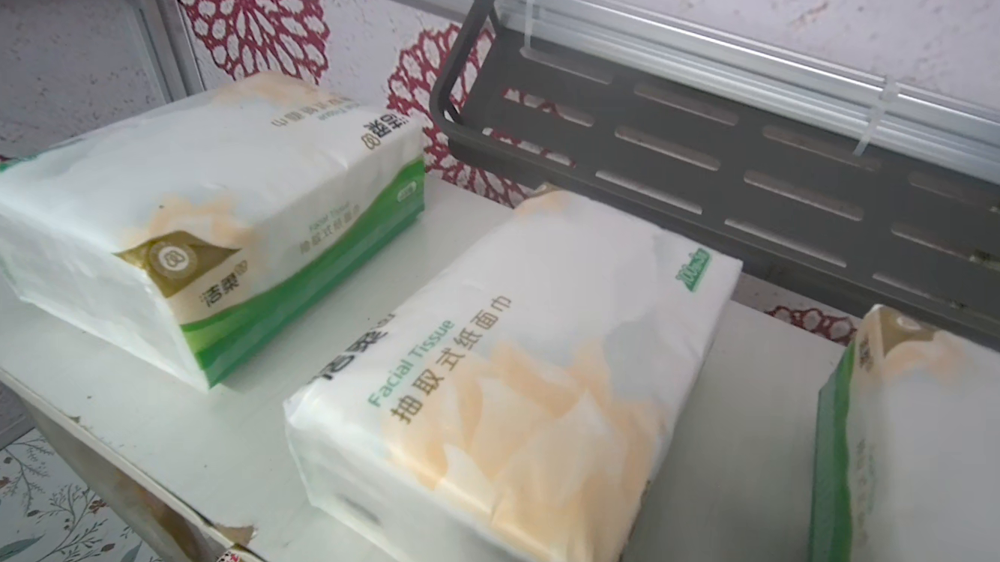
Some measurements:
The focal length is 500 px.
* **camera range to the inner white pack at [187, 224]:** 155 millimeters
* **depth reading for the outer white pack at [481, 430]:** 117 millimeters
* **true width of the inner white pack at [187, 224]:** 97 millimeters
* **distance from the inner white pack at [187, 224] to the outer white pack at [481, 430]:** 115 millimeters
